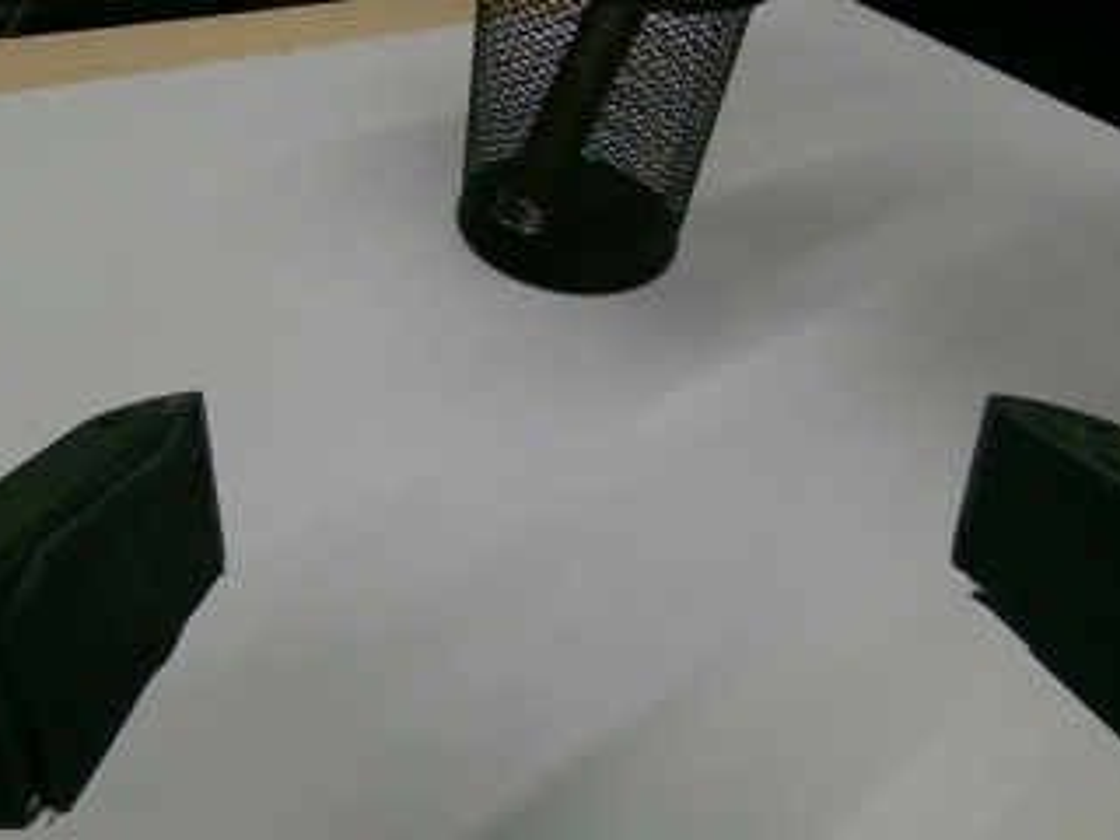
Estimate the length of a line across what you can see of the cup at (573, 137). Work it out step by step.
Real size ≈ 7.6 cm
Endpoints: (468, 127), (705, 151)
Size in the image = sqrt((705 - 468)^2 + (151 - 127)^2) = 238 px
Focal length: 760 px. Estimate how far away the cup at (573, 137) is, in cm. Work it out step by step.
Depth = focal length * real size / size in the image = 760 * 7.6 / 238 = 24.3 cm
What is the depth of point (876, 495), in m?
0.22
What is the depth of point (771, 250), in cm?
29.9
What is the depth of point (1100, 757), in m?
0.18
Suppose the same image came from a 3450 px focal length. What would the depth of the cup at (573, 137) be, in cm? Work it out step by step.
Depth = focal length * real size / size in the image = 3450 * 7.6 / 238 = 110.2 cm
